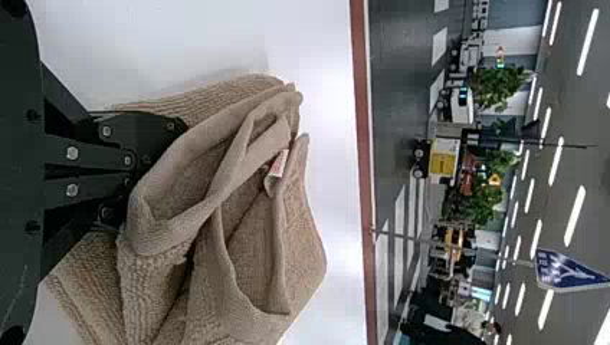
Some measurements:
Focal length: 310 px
**Question:** I want to know how far point [420, 154] is from the camera. (in cm)
**Answer:** 485.3 cm

**Question:** As seen in the photo, which lies farther from the camera: point [347, 266] or point [98, 52]?
**Answer:** Point [347, 266]

**Question:** Which one's further back, point [367, 137] or point [347, 315]?
**Answer:** Point [367, 137]

**Question:** Could you figure out which of point [194, 173] and point [192, 72] is farther away?
**Answer:** Point [192, 72]

